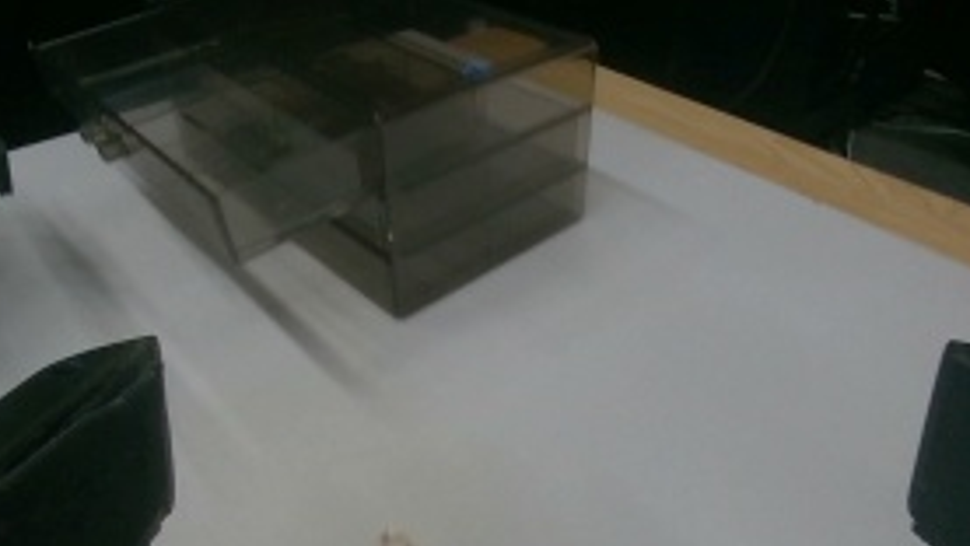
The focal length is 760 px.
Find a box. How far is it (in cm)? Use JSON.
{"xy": [418, 124], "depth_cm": 31.7}
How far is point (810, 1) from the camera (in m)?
1.390
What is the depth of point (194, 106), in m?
0.426
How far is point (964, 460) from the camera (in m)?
0.083
